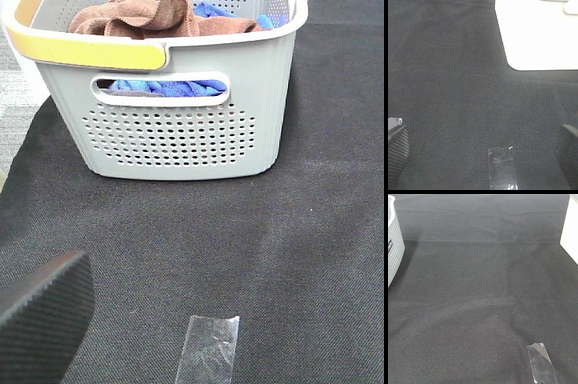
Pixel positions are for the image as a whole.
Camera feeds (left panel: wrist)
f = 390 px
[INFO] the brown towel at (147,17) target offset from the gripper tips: 4 inches left / 3 inches up / 14 inches forward
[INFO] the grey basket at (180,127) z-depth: 15 inches
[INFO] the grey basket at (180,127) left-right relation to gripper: Left
